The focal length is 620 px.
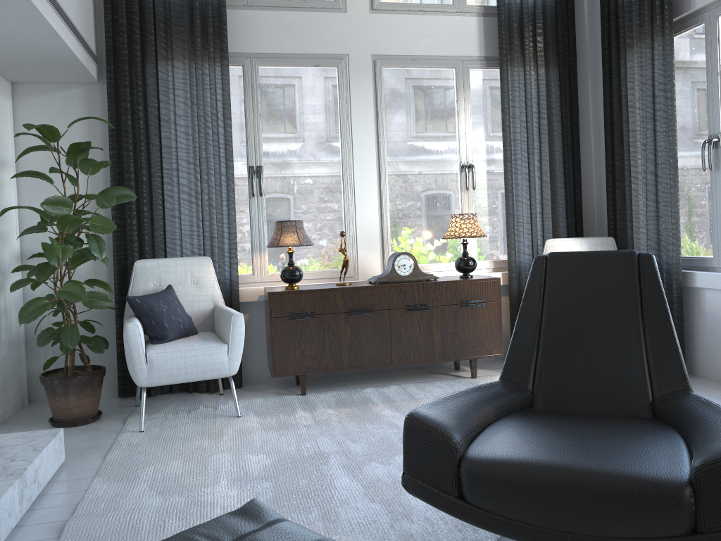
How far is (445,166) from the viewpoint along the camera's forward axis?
4.24 metres

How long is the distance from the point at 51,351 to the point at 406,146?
2.55 metres

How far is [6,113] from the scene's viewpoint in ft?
11.7

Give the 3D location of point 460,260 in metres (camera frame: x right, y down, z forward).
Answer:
(0.62, 0.09, 3.83)

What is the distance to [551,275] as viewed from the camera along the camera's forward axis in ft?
6.72

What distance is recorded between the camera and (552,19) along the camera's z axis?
14.0 feet

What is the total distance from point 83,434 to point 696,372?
3.36m

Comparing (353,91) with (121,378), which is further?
(353,91)

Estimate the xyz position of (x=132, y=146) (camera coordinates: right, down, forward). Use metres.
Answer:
(-1.34, -0.59, 3.68)

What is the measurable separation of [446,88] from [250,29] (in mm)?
1343

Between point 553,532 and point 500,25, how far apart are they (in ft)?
11.4

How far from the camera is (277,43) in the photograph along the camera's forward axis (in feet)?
13.1

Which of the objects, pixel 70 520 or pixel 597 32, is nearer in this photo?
pixel 70 520

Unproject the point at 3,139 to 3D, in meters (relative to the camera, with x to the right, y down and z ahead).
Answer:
(-2.00, -0.59, 3.49)

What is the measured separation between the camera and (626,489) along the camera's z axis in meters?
1.34

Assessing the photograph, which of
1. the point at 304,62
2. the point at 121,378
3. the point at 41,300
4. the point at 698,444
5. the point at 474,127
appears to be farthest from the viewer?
the point at 474,127

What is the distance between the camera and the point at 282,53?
13.1 feet

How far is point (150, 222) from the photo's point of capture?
3.72m

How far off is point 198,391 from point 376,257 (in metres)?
1.39

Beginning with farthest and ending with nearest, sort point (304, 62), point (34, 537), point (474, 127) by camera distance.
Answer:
1. point (474, 127)
2. point (304, 62)
3. point (34, 537)

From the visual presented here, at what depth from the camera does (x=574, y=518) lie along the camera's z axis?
139 cm

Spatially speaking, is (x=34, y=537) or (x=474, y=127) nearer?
(x=34, y=537)

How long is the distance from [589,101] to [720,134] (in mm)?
1158
